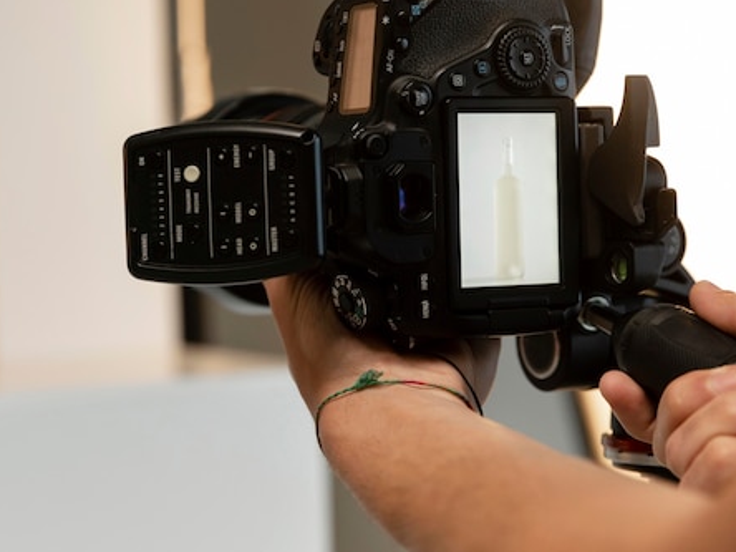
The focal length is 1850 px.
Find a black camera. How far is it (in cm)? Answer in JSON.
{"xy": [428, 168], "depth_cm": 78.3}
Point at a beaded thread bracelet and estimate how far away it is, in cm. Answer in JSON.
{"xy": [378, 382], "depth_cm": 77.1}
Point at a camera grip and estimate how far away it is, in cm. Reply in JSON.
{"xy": [677, 348], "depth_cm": 72.5}
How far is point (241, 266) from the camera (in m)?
0.79
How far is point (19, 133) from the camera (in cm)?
144.2
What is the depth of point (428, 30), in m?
0.80
